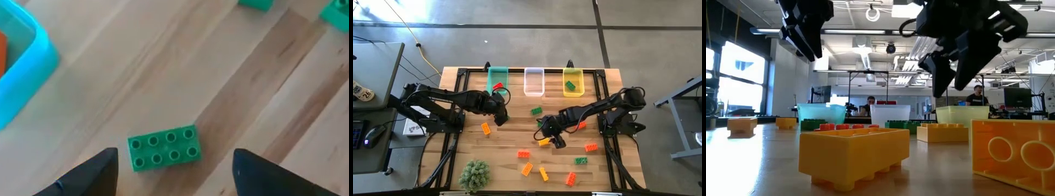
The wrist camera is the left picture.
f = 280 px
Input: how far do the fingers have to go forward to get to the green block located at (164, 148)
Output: Around 12.4 cm
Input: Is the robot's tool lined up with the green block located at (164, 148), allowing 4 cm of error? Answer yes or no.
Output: No
